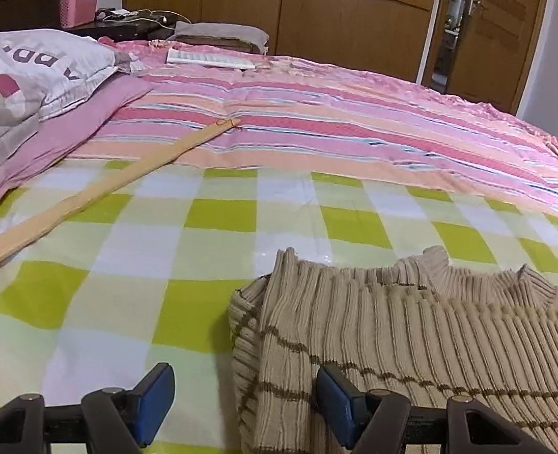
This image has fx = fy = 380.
In this picture, how far from the camera is the checked bed cover at (140, 262)?
24.6 centimeters

Depth reading at the spot at pixel (27, 304)?
19.3 centimeters

The spot at pixel (382, 154) — depth?
50.1 centimeters

47 centimeters: is the spot at pixel (200, 263) farther than that from the camera?
nope

how far is it the spot at pixel (27, 304) to the checked bed cover at (140, 262)
8.3 centimeters

How far is the spot at pixel (165, 36) beyond the spot at pixel (502, 380) as seen from the camera?
92.1 centimeters

